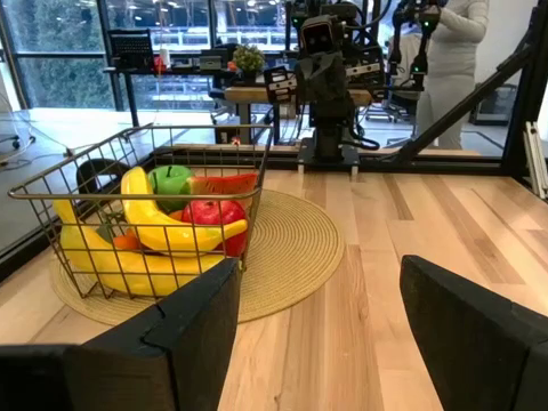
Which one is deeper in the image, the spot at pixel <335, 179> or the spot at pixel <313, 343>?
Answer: The spot at pixel <335, 179> is farther.
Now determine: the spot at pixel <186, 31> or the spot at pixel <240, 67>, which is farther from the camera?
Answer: The spot at pixel <186, 31> sits farther back.
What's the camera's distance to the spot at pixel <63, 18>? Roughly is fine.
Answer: Approximately 14 ft.
